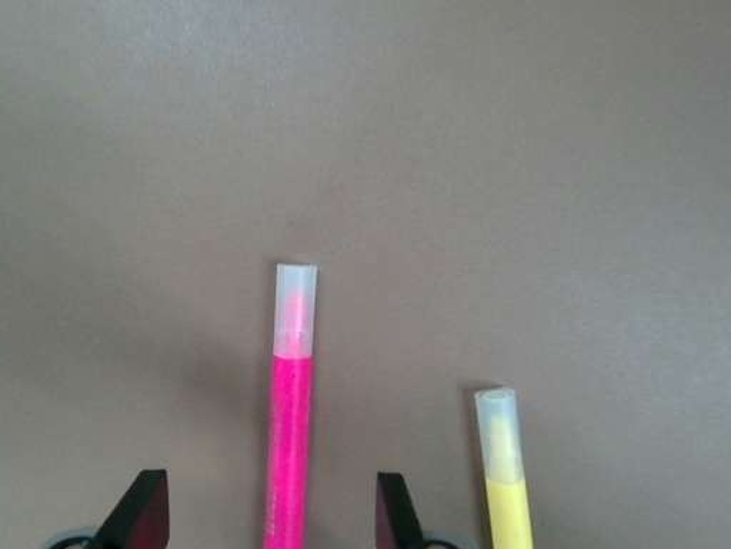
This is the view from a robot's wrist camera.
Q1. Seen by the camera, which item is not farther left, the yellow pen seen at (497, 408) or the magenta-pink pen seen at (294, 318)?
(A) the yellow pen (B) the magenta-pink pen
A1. (A)

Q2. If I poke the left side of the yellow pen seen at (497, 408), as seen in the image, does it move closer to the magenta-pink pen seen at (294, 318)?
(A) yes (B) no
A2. (B)

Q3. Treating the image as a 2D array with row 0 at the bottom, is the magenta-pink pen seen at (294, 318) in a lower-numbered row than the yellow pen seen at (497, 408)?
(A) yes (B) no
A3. (B)

